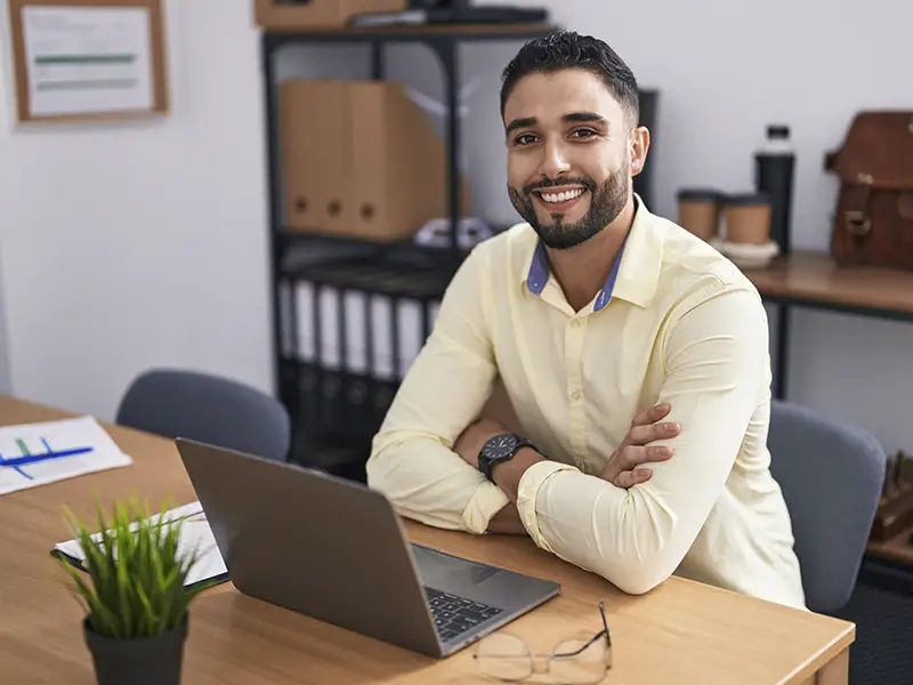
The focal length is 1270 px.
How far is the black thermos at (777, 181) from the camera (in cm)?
293.6
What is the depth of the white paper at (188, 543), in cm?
166.7
